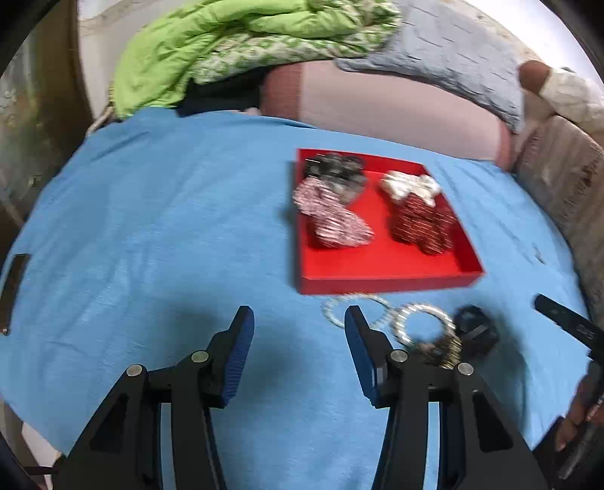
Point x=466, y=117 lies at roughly 0.453 m from the camera.
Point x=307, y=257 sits 0.260 m from the camera.
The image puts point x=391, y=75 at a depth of 0.431 m.
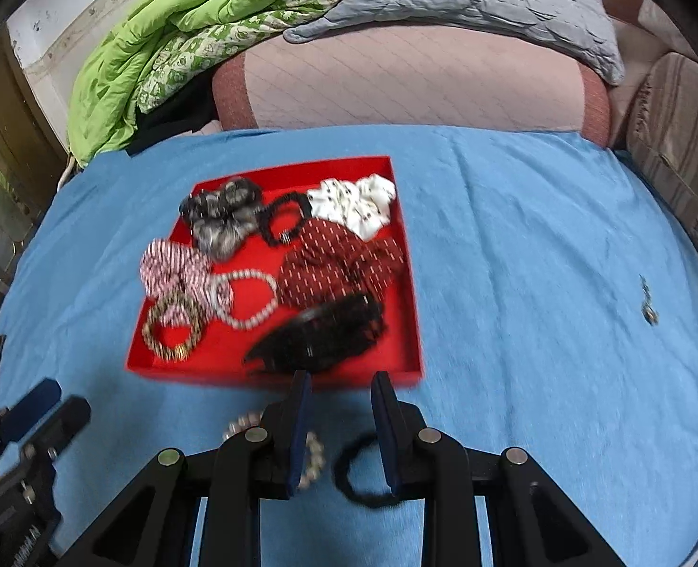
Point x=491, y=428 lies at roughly 0.169 m from the camera.
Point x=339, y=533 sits 0.137 m from the camera.
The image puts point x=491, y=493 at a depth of 0.067 m.
